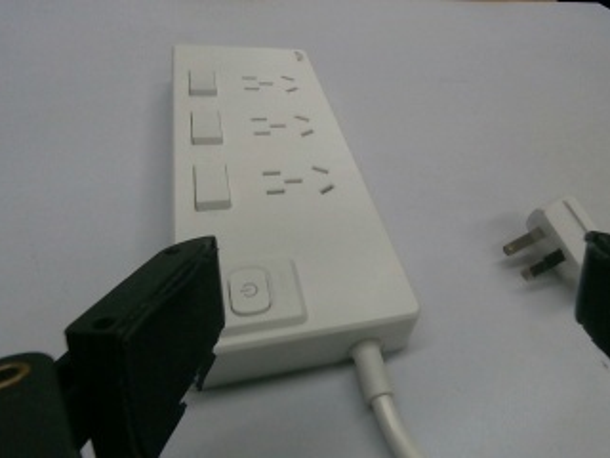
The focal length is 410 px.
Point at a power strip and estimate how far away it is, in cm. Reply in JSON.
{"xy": [277, 205], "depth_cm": 17.6}
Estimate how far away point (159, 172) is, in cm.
21.1
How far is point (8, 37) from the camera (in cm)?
27.3
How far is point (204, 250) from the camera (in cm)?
8.5
